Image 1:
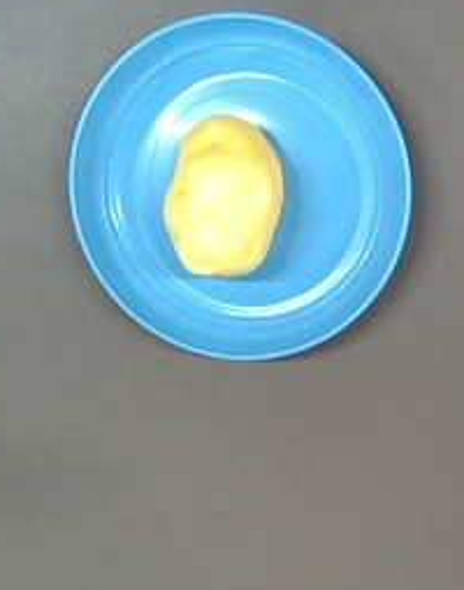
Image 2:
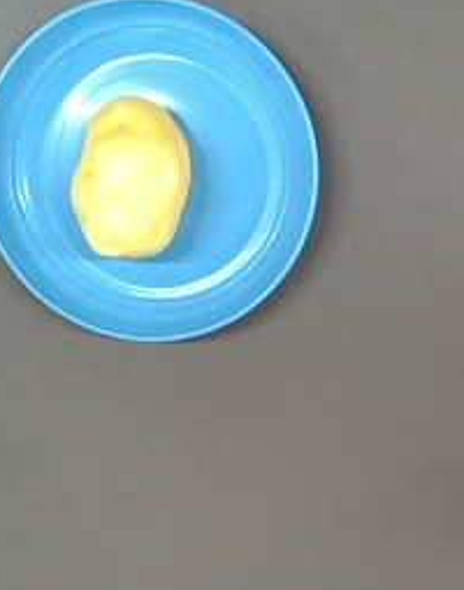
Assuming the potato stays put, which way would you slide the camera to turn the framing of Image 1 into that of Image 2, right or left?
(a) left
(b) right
(b) right
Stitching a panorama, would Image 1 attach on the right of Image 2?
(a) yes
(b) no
(b) no
